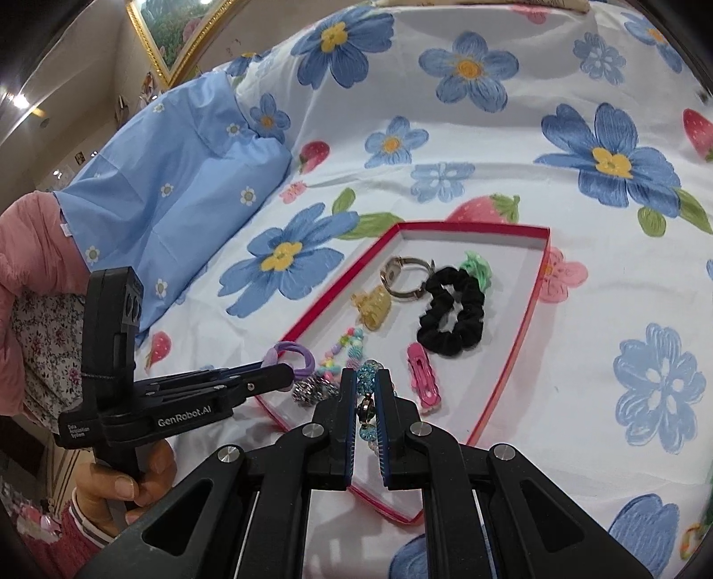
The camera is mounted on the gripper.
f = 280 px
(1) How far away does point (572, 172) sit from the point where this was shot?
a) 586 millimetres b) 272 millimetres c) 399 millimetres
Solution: b
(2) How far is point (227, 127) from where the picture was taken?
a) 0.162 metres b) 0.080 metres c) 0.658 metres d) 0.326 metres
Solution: c
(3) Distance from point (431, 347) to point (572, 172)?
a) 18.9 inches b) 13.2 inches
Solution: b
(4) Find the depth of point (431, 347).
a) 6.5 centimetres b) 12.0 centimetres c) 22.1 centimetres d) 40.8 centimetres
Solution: c
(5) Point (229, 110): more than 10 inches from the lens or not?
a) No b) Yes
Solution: b
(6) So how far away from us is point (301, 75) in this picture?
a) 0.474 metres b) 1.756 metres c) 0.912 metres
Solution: a
